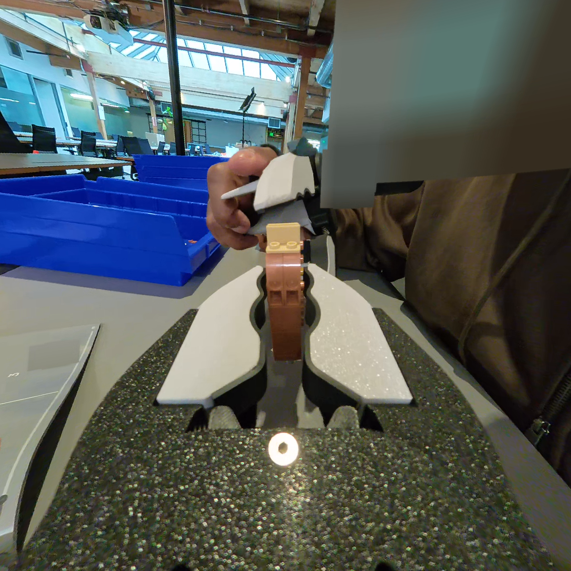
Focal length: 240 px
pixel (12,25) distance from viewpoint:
465.5 centimeters.
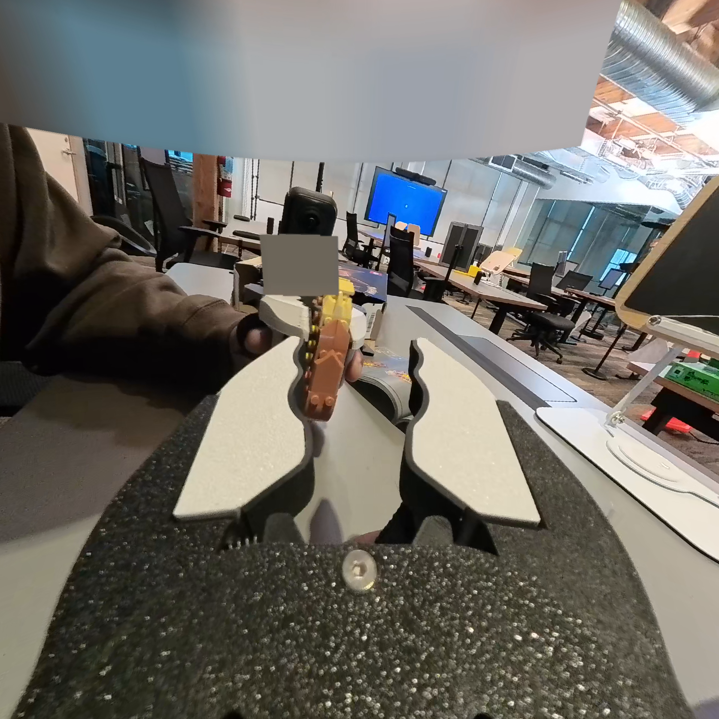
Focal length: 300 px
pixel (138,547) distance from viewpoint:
5.6 centimeters.
